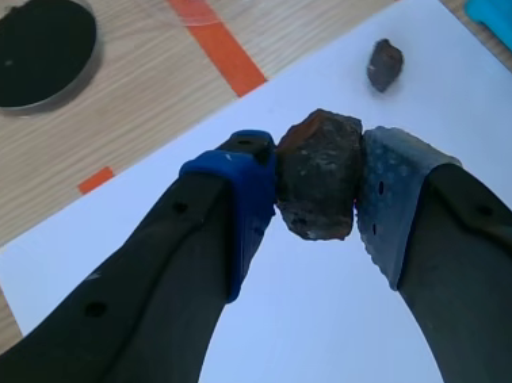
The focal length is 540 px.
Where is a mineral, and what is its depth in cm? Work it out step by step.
Location: (321, 165)
Edges: (319, 108), (319, 240)
Apparent span = 240 - 108 = 132 px
True span ≈ 3.5 cm
Distance from the camera = focal length * true span / apparent span = 540 * 3.5 / 132 = 14.3 cm
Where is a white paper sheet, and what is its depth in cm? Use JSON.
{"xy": [318, 360], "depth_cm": 25.5}
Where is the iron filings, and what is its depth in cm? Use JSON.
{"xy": [29, 54], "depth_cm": 32.2}
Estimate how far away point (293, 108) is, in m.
0.304
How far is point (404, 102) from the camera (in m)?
0.303
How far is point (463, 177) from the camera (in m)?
0.107
